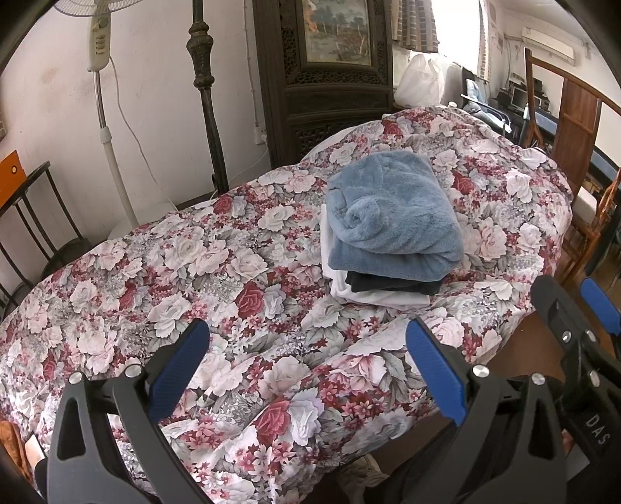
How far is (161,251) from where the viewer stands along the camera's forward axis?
49.0 centimetres

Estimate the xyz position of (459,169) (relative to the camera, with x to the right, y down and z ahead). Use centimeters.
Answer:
(38.8, -21.9, 48.7)

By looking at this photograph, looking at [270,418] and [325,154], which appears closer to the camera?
[270,418]

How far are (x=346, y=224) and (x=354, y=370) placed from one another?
18.2cm

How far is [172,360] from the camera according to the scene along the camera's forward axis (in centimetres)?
7.5

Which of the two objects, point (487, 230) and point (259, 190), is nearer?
point (487, 230)

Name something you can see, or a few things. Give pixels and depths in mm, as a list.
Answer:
- floral quilt [194,271]: 484 mm

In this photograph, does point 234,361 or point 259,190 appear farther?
point 259,190

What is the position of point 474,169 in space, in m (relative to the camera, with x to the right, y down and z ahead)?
(0.427, -0.220, 0.468)

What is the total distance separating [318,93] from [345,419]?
0.97 metres

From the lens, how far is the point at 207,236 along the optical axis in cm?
53.7

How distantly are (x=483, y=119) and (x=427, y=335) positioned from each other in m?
2.08

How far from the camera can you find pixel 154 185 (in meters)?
0.82

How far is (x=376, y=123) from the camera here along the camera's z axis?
0.65 meters

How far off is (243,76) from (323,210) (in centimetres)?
78.4

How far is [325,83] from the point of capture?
0.74 m

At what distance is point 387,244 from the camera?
25.2 centimetres

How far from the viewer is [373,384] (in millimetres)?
241
